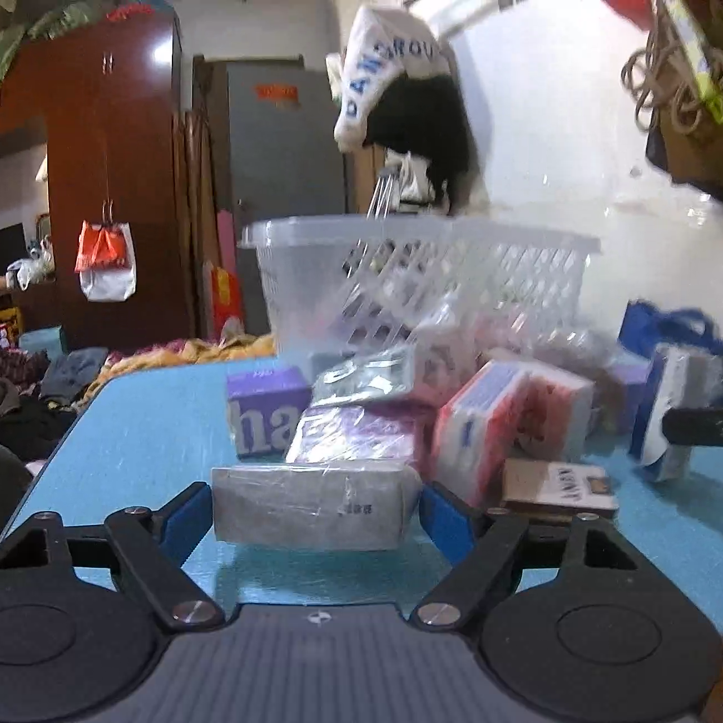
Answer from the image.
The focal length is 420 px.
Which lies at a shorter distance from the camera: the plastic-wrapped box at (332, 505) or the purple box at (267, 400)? It looks like the plastic-wrapped box is nearer.
